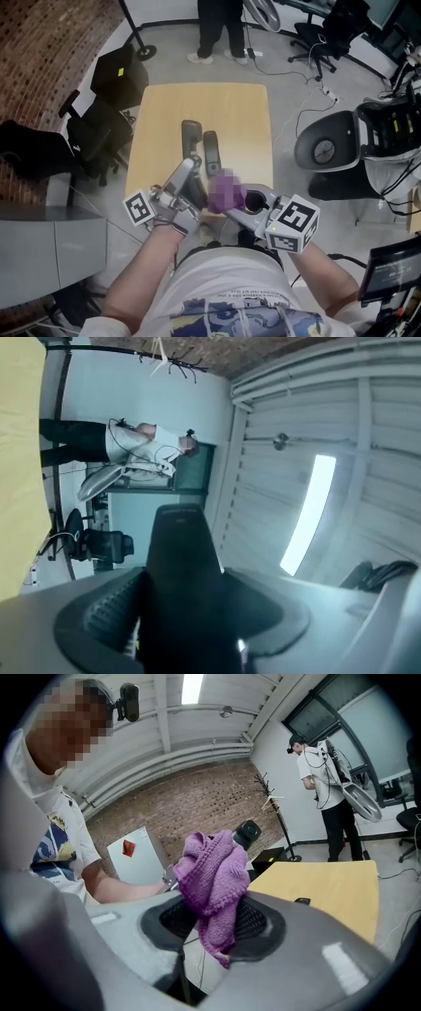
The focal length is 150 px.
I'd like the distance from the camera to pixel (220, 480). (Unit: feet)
About 8.9 ft

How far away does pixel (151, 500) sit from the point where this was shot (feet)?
About 8.3 ft

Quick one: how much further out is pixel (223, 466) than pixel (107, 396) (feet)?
About 4.1 ft

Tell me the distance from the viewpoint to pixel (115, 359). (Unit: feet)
About 4.1 ft

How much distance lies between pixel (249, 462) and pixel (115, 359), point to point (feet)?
About 8.3 ft

